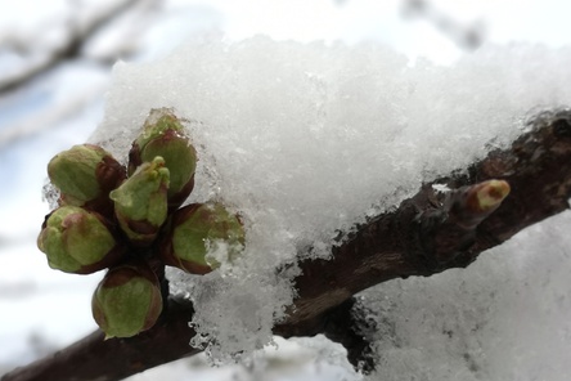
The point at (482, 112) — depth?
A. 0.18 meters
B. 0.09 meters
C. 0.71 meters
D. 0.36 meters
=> B. 0.09 meters
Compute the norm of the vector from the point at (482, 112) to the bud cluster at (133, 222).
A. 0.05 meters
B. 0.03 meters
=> B. 0.03 meters
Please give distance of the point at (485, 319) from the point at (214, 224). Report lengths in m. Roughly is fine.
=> 0.03 meters
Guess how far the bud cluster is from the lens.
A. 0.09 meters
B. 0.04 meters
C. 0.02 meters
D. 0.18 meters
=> A. 0.09 meters
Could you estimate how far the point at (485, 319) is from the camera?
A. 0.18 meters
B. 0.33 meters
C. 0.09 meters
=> C. 0.09 meters
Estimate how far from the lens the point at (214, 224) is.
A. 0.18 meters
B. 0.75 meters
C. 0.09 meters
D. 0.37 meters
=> C. 0.09 meters
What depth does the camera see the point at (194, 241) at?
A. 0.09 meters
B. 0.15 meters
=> A. 0.09 meters
